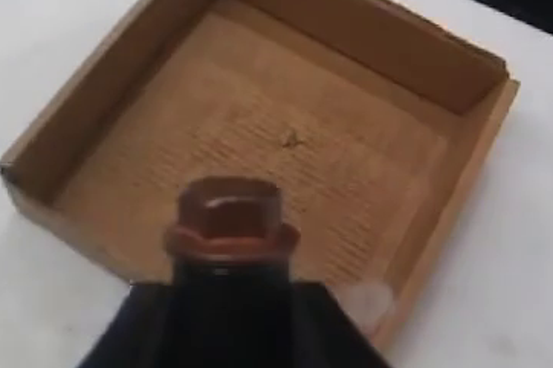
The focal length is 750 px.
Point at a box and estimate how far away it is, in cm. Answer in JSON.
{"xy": [255, 64], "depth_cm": 35.5}
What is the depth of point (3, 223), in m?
0.307
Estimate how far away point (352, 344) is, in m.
0.095
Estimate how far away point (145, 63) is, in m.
0.332
